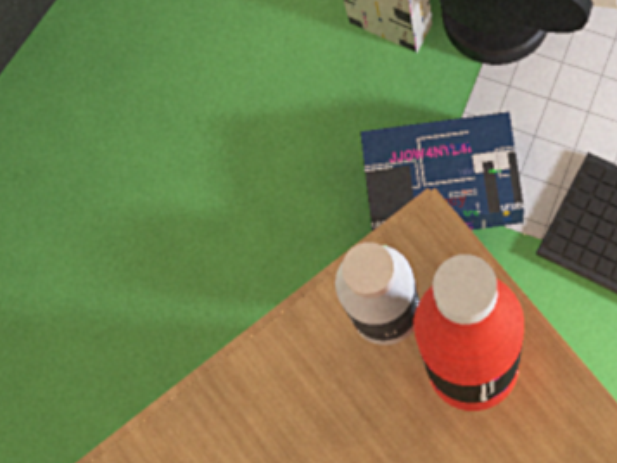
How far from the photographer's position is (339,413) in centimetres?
77.4

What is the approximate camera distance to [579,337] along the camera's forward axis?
1.249m

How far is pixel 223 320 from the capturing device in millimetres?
1314

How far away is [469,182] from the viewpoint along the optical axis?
4.115 ft

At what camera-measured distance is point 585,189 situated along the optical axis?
4.183ft

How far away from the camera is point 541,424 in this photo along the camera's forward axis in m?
0.752
